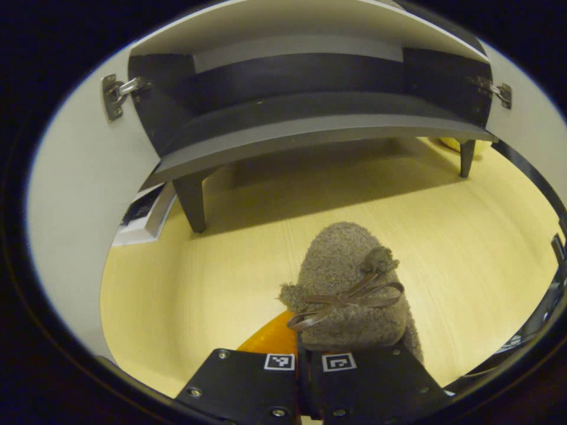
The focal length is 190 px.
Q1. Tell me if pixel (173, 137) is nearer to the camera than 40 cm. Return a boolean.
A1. true

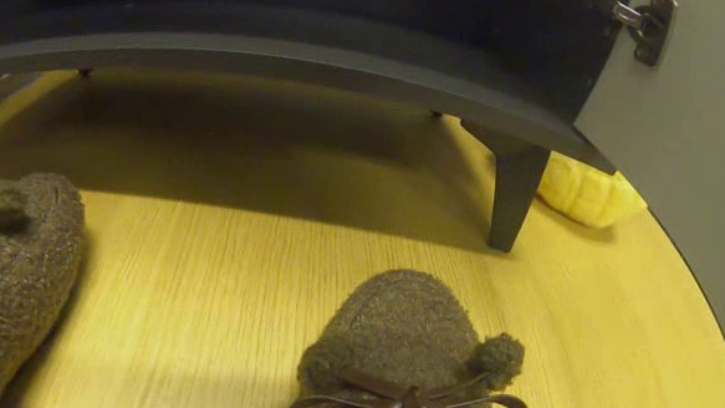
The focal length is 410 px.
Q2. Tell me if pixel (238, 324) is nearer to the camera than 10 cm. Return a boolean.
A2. false

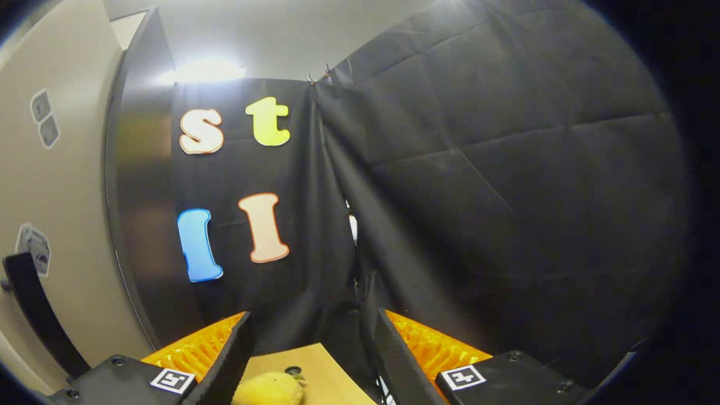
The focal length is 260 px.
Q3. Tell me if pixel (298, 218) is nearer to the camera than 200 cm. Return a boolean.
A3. true

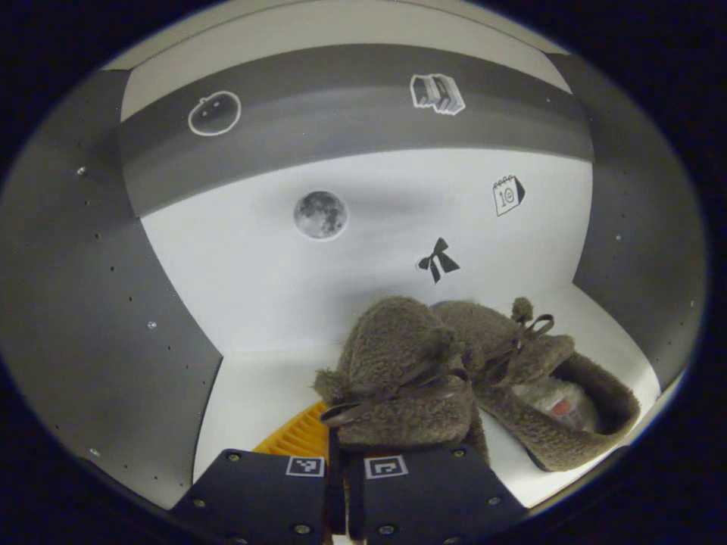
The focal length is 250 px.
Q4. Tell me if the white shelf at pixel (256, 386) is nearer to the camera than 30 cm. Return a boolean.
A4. true

